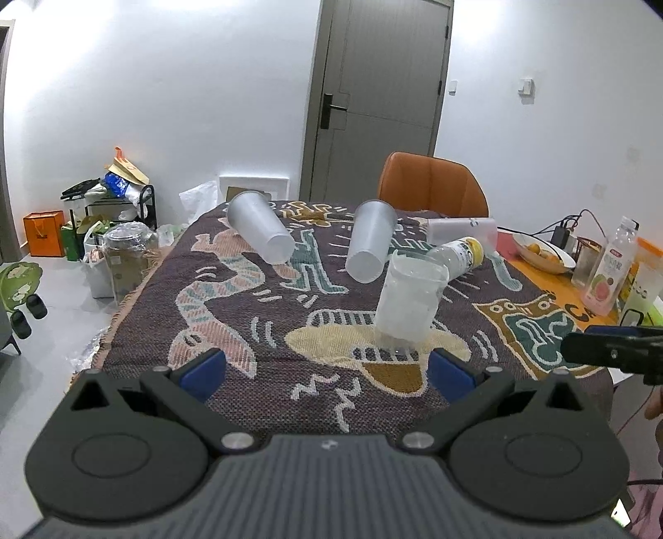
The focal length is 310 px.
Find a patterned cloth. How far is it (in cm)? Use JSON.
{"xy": [293, 326], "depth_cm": 35.7}
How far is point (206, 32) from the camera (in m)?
1.33
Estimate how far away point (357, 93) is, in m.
1.69
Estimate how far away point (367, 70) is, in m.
1.61
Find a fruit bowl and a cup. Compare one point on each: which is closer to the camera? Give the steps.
Fruit bowl: at (558, 266), depth ≈ 61.9 cm
Cup: at (249, 214), depth ≈ 49.1 cm
Compare the depths: 49.1 < 61.9
Closer to the camera: cup
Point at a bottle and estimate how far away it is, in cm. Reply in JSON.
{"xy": [461, 255], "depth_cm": 47.5}
